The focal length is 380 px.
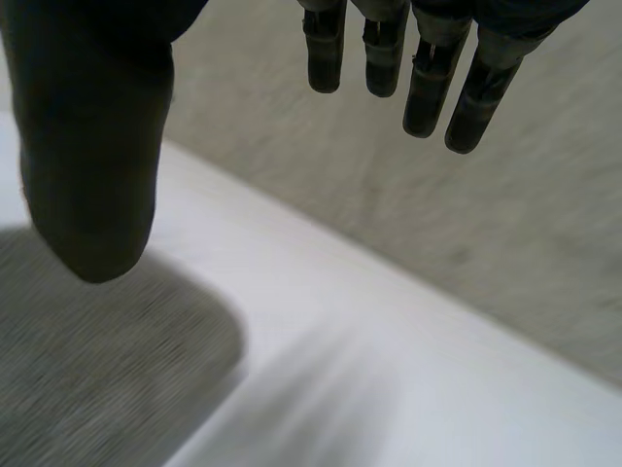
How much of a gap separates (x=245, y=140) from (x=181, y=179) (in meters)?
0.178

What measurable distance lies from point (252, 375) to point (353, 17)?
1.936 ft

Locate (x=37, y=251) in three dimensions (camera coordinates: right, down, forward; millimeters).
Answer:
(-248, 19, 348)

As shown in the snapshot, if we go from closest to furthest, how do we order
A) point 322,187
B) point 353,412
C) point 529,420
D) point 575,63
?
point 353,412
point 529,420
point 575,63
point 322,187

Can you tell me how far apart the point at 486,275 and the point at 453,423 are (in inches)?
12.59

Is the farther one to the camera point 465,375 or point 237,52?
point 237,52

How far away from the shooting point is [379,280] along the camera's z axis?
1.890 feet

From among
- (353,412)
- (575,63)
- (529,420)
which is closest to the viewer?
(353,412)

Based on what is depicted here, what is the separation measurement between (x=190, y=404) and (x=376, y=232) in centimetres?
47.1

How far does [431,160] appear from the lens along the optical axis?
61.6 cm

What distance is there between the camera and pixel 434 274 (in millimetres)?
641

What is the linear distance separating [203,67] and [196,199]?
360mm

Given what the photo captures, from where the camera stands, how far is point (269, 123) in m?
0.747

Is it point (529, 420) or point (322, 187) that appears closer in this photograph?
point (529, 420)

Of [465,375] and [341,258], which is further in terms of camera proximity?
[341,258]

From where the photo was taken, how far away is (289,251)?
0.548 m

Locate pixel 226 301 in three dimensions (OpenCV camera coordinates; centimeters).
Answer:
(-8.0, 7.0, 37.9)

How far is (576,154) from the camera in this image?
52.5 centimetres

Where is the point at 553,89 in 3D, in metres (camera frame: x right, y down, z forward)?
(0.341, -0.194, 0.525)

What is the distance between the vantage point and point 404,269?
0.661m

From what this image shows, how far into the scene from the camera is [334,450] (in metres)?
0.273

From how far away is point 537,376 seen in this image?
0.488 m

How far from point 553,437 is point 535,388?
7.9 cm
